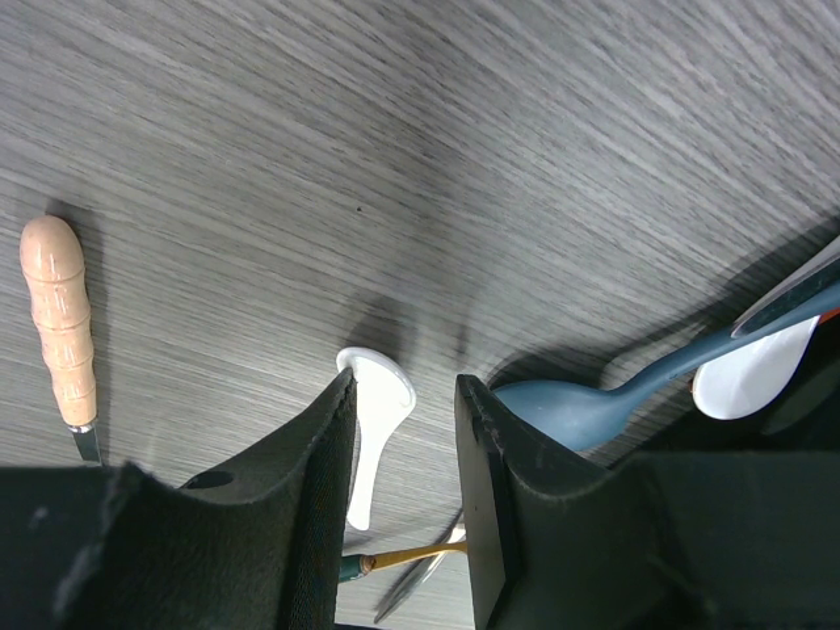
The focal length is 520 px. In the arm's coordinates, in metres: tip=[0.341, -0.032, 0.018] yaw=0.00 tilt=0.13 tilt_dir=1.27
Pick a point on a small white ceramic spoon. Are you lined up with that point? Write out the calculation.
Small white ceramic spoon: at (386, 399)
Going straight down, the gripper lands at: (409, 373)
Offset right in the image: about -0.007 m
Offset up in the image: about -0.012 m
Image right, in the arm's axes = (cos(yaw), sin(yaw)) = (cos(0.00), sin(0.00)) = (1.000, 0.000)
Image up, in the arm's axes = (-sin(yaw), cos(yaw)) = (0.000, 1.000)
Move = offset right * image right + offset up * image up = -0.007 * (1.000, 0.000) + (-0.012) * (0.000, 1.000) = (-0.007, -0.012) m
New position = tip + move = (0.341, -0.032) + (-0.007, -0.012) = (0.334, -0.044) m
Length of the move = sqrt((-0.007)^2 + (-0.012)^2) = 0.014 m
Lined up (within 0.02 m)? 0.014 < 0.02, so yes
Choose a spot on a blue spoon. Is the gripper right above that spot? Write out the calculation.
Blue spoon: at (582, 416)
Going straight down, the gripper lands at: (409, 373)
Offset right in the image: about 0.050 m
Offset up in the image: about -0.007 m
Image right, in the arm's axes = (cos(yaw), sin(yaw)) = (cos(0.00), sin(0.00)) = (1.000, 0.000)
Image up, in the arm's axes = (-sin(yaw), cos(yaw)) = (0.000, 1.000)
Move = offset right * image right + offset up * image up = 0.050 * (1.000, 0.000) + (-0.007) * (0.000, 1.000) = (0.050, -0.007) m
New position = tip + move = (0.341, -0.032) + (0.050, -0.007) = (0.391, -0.039) m
Length of the move = sqrt(0.050^2 + (-0.007)^2) = 0.050 m
Lined up (within 0.02 m)? 0.050 >= 0.02, so no
